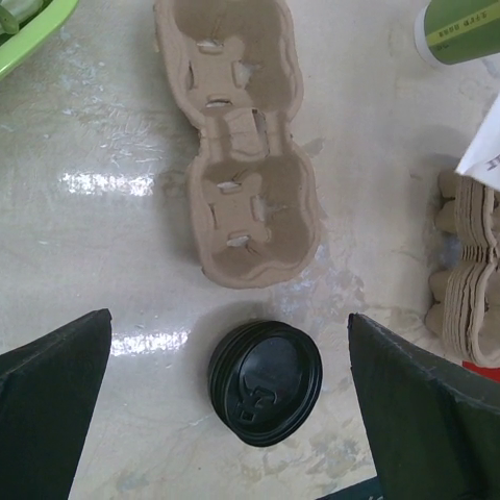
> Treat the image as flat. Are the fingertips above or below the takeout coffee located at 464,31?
Below.
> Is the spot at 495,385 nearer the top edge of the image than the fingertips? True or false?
False.
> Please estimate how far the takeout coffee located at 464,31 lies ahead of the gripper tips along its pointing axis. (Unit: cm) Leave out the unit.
30.4
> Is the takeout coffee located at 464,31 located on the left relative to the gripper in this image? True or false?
False.
